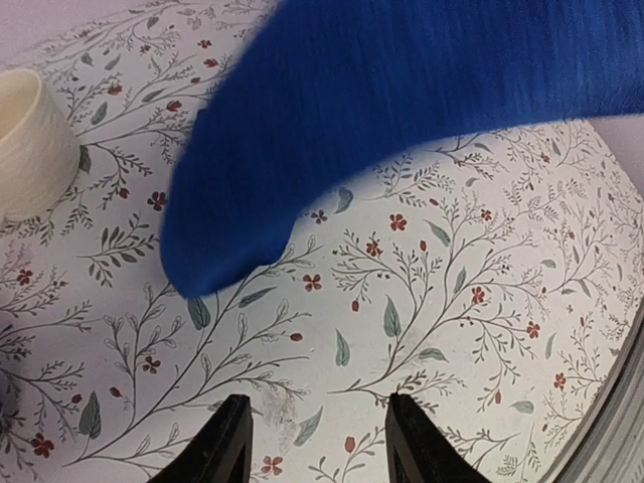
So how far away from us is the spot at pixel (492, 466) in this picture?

211 millimeters

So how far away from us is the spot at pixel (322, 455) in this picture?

197 millimeters

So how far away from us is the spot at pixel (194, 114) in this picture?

289 millimeters

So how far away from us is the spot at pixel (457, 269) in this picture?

280 millimeters

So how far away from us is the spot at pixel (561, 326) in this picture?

281 millimeters

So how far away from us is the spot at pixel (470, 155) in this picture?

347 millimeters

